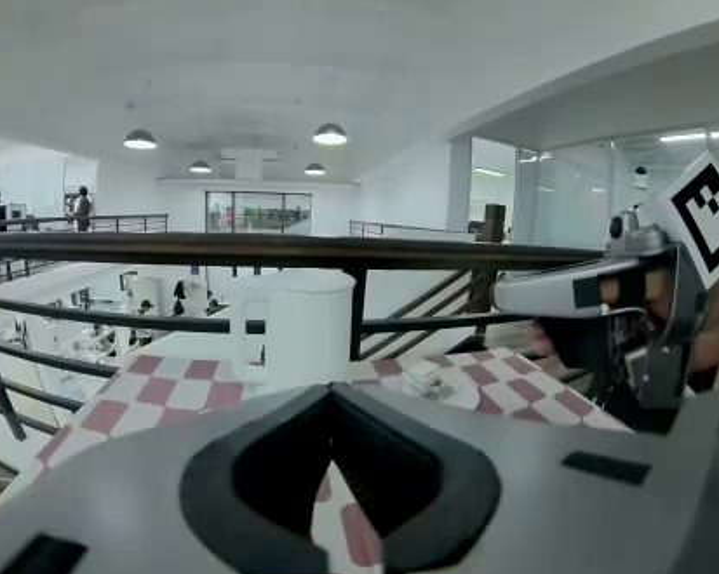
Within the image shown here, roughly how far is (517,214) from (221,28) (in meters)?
4.840

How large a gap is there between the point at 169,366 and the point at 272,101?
4.733 m

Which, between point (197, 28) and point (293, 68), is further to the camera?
point (293, 68)

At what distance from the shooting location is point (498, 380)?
57.9 cm

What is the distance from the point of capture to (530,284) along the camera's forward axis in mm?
168

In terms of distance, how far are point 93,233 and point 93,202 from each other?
5.230m

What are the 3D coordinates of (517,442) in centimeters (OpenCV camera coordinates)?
(4.2, 4.1, 6.1)

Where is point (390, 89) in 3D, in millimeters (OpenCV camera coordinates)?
(586, -3097, 3492)

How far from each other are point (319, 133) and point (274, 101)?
1334 mm

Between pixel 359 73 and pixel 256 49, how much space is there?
151.4 centimetres

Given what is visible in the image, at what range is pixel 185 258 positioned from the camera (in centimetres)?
52.3

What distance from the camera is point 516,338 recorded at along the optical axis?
2.622 m

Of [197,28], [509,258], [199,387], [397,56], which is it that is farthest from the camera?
[397,56]

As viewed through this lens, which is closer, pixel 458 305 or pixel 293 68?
pixel 458 305

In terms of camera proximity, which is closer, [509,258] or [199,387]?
[199,387]

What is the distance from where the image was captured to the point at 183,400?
40.0cm

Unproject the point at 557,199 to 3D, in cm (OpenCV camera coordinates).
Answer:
(300.0, -120.9, 338.1)

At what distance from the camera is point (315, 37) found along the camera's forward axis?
7.763 ft

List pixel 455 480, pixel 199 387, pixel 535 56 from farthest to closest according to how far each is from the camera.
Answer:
pixel 535 56 → pixel 199 387 → pixel 455 480

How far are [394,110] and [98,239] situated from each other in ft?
14.535

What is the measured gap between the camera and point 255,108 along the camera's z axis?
12.469 feet

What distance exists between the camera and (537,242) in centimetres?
380.0

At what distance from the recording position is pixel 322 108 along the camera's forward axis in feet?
12.994
